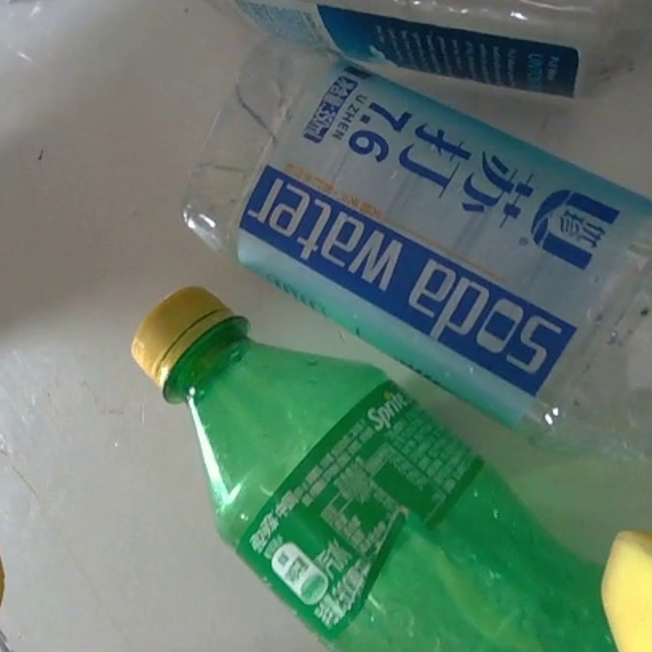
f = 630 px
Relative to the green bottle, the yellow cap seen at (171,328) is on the left in the image.
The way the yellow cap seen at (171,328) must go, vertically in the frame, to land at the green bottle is down.
